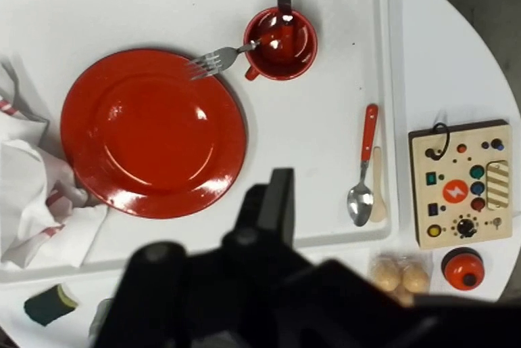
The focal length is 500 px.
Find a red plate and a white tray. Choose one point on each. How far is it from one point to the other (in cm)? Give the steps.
Red plate: at (151, 135), depth ≈ 71.6 cm
White tray: at (319, 108), depth ≈ 72.2 cm
Offset in the image plane ≈ 24.7 cm
Depth offset = 72.2 - 71.6 = 0.6 cm
Total distance = sqrt(offset in the image plane^2 + depth offset^2) = sqrt(24.7^2 + 0.6^2) = 24.7 cm
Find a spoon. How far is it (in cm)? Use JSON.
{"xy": [360, 203], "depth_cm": 75.8}
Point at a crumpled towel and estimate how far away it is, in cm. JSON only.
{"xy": [28, 216], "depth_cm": 66.4}
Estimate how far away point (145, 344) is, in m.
0.085
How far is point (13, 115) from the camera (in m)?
0.665
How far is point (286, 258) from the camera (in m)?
0.110
